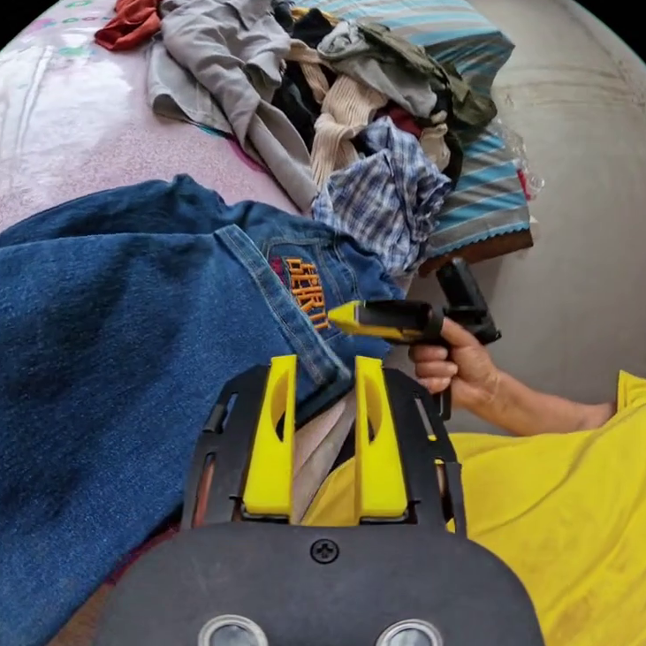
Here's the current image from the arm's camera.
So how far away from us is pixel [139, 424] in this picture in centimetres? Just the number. 11
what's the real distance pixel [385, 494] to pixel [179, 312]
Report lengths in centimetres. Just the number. 17
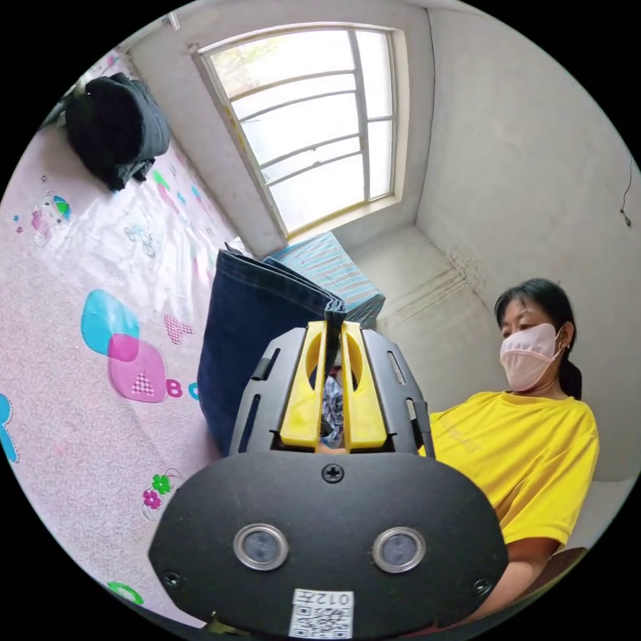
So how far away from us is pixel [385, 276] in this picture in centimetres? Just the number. 279
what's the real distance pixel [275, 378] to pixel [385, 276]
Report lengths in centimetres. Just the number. 296
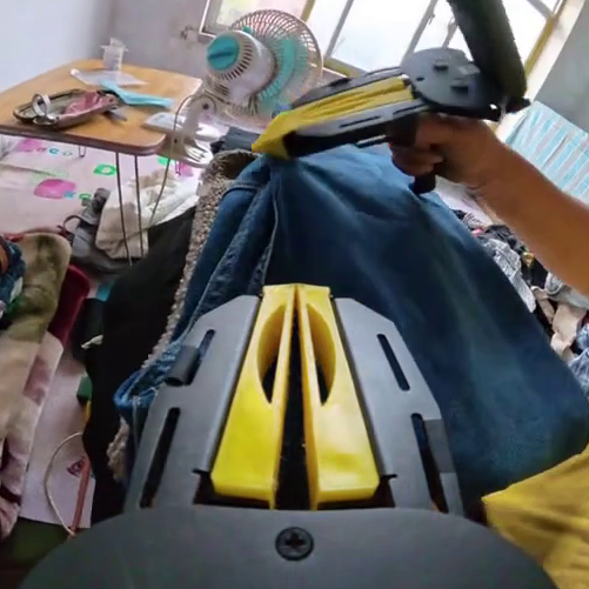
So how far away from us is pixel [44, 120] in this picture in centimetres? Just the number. 51
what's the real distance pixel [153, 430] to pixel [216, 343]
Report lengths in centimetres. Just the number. 3
